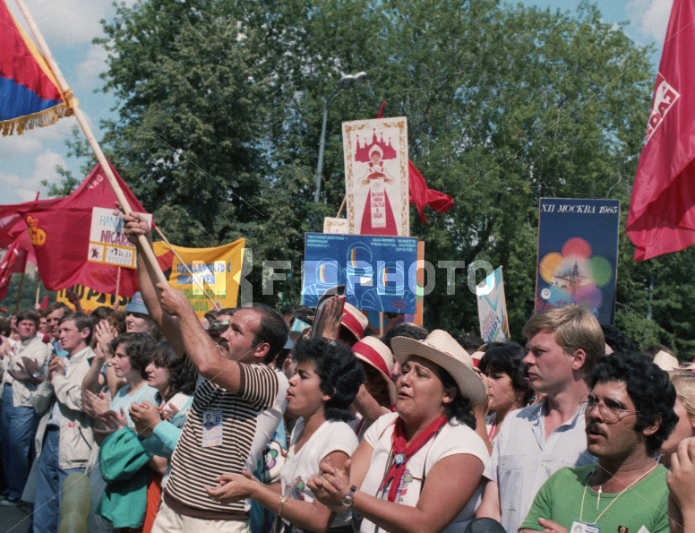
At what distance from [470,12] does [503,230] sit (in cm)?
177

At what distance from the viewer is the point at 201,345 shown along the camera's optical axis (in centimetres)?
278

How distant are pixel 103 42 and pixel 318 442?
2.83 meters

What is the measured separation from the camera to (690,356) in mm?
10490

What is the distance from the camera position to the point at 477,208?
6048 mm

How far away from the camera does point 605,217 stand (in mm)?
5102

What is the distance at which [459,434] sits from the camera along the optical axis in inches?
105

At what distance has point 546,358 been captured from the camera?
3054mm

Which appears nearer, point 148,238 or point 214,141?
point 148,238

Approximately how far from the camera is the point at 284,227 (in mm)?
5875

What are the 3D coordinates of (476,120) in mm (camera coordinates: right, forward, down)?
(942, 5228, -1061)

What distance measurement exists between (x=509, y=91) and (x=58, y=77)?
3280 millimetres

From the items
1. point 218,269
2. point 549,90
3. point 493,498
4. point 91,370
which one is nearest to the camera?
point 493,498

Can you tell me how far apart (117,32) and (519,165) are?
125 inches

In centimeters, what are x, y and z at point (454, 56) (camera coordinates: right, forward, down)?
(79, 532, -155)

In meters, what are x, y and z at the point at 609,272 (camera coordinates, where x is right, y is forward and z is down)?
(1.86, 5.08, 0.05)

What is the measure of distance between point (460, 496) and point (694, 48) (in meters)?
4.42

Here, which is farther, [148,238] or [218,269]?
[218,269]

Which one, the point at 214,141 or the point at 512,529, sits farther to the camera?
the point at 214,141

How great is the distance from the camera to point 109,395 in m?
4.89

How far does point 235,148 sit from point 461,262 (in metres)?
2.47

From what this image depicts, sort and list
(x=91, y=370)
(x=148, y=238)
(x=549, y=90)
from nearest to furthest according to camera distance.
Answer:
1. (x=148, y=238)
2. (x=91, y=370)
3. (x=549, y=90)

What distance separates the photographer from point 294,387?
314cm
